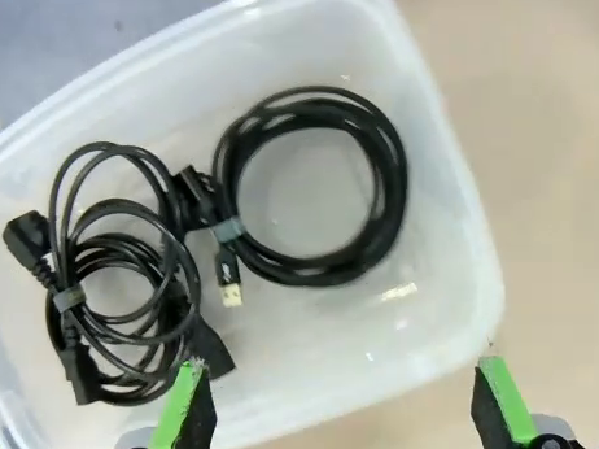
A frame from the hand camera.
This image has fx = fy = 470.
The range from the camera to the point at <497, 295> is 8.1 inches.
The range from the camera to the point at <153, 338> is 11.2 inches.
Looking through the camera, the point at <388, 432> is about 12.9 inches away.
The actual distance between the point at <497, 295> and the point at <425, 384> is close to 5.7 inches.
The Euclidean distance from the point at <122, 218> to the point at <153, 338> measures 4.0 inches.
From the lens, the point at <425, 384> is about 12.7 inches away.
